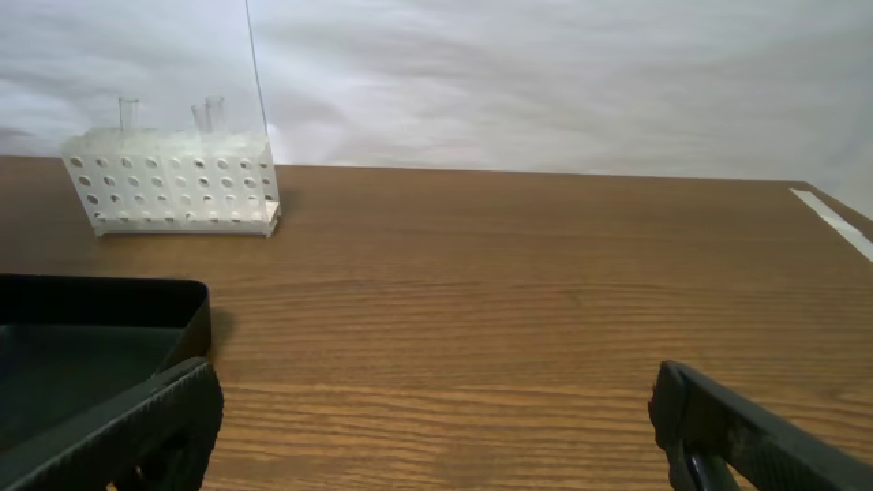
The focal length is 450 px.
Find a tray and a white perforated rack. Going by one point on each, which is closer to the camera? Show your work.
Tray: pixel (96, 332), depth ≈ 33.6 cm
White perforated rack: pixel (178, 182), depth ≈ 43.0 cm
Compare the depths: 33.6 < 43.0
Closer to the camera: tray
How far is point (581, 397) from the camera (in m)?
0.303
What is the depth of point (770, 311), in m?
0.389
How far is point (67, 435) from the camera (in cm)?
6.7
